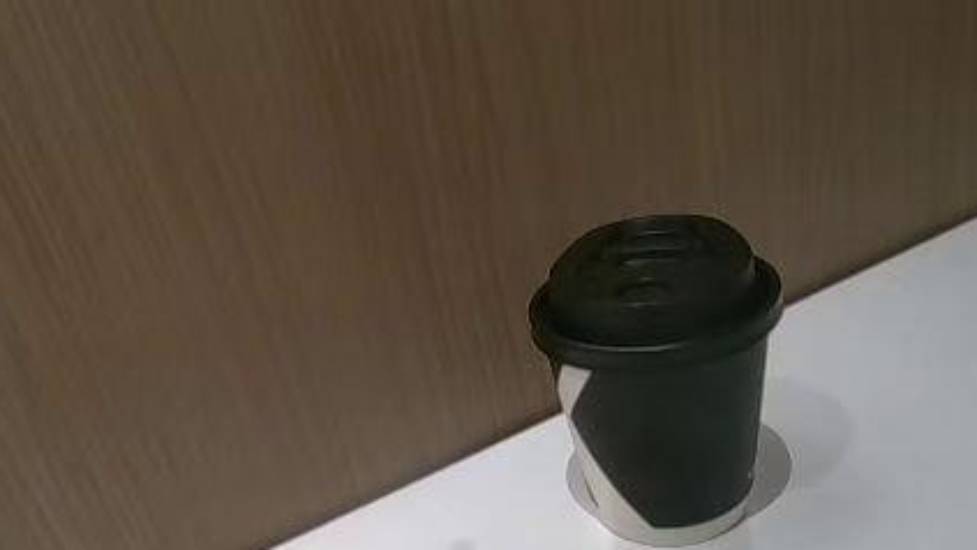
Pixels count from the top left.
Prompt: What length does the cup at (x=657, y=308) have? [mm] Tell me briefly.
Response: Probably 124 mm.

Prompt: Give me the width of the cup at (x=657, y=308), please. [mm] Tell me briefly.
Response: Roughly 75 mm.

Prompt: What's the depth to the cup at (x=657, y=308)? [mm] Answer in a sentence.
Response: I'd say 296 mm.

